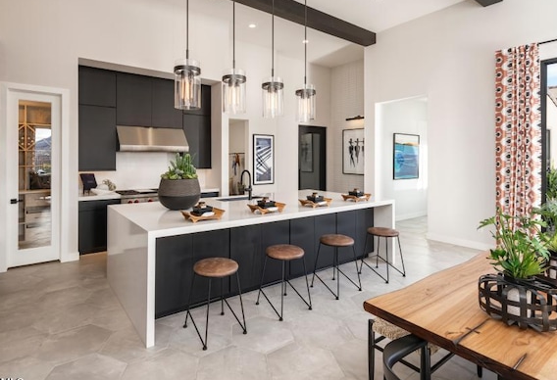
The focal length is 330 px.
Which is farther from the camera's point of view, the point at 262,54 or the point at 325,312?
the point at 262,54

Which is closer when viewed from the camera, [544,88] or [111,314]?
[111,314]

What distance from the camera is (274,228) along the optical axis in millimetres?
3476

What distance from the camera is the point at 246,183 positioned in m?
6.82

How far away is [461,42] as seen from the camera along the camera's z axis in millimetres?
5261

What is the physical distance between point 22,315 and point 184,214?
1.70 m

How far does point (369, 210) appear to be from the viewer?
4478 millimetres

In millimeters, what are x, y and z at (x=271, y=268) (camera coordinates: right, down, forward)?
(-82, 833, 3525)

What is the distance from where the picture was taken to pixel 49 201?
4392 millimetres

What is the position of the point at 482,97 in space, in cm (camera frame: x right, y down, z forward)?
(305, -139, 509)

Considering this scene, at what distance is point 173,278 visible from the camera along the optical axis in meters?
2.79

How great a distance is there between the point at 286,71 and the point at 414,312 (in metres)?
6.84

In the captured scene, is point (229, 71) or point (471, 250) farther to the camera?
point (471, 250)

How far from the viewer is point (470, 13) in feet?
16.9

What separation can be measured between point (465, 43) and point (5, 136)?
656cm

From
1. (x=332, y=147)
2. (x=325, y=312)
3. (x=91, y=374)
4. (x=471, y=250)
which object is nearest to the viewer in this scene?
(x=91, y=374)

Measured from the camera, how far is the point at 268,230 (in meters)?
3.42

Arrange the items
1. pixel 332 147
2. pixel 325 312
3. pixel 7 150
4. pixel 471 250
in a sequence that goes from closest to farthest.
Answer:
pixel 325 312, pixel 7 150, pixel 471 250, pixel 332 147

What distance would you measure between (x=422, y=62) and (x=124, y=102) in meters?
4.98

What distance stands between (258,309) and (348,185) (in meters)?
5.57

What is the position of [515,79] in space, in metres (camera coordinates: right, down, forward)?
(3.22, -1.50, 4.64)

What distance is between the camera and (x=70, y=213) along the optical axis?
4.49m

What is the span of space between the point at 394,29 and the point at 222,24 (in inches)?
122
